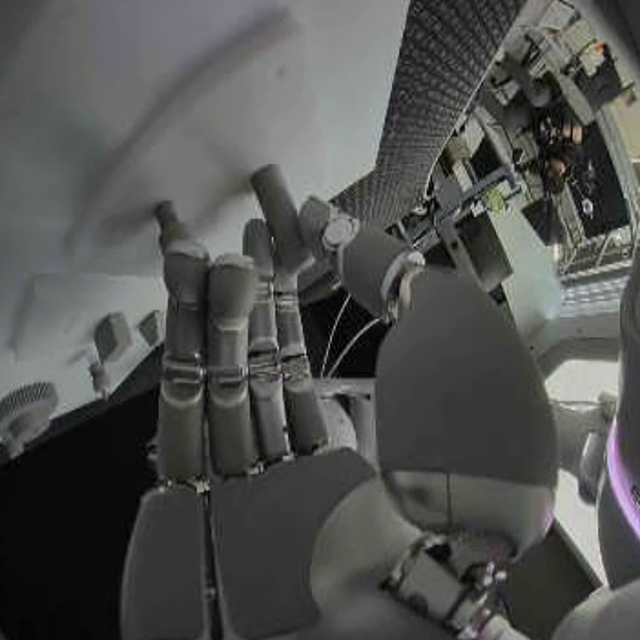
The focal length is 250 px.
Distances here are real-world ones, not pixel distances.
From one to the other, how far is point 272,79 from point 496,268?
132.1 centimetres

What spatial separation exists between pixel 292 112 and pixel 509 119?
2396 mm

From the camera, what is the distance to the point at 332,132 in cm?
12.1

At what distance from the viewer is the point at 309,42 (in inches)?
2.50

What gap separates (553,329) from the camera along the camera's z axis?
2.20 m

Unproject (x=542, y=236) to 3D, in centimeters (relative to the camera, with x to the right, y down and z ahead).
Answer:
(229.2, -68.0, 181.3)

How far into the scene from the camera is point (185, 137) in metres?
0.07

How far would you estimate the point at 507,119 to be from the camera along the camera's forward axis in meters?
1.39

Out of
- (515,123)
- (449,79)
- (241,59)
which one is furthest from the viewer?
(515,123)

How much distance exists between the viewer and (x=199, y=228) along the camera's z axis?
0.395ft

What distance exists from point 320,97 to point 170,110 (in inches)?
2.56

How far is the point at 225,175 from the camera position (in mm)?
98

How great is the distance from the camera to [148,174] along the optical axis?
6.9 centimetres

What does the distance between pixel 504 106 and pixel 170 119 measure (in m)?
2.47

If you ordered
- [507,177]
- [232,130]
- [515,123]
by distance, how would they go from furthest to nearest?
[515,123], [507,177], [232,130]

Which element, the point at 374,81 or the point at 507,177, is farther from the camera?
the point at 507,177

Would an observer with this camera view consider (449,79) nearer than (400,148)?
Yes

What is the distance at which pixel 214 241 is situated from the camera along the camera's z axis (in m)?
0.14

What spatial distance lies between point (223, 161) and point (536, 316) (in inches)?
137.72

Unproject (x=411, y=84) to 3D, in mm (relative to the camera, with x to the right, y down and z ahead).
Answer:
(57, -121, 121)

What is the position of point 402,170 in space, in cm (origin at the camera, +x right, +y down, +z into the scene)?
(9.9, -14.6, 26.5)

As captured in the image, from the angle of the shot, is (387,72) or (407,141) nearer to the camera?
(387,72)

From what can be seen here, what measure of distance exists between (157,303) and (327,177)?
14.5cm
